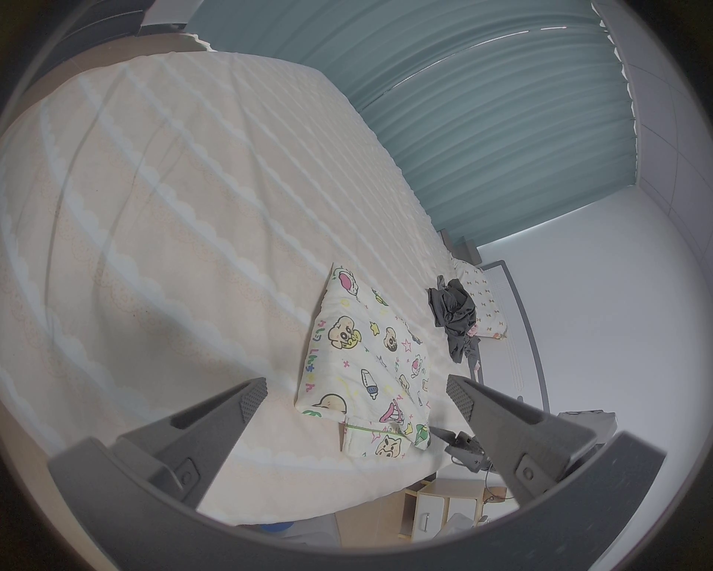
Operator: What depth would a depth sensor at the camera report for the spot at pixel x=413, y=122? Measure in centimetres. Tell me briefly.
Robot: Maybe 105.0 centimeters.
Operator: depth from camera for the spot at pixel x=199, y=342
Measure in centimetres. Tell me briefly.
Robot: Approximately 12.7 centimeters.
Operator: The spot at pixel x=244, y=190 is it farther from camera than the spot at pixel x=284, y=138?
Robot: No
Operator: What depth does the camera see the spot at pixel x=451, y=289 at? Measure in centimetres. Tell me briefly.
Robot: Looks like 76.5 centimeters.
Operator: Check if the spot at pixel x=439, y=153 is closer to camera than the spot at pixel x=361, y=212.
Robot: No
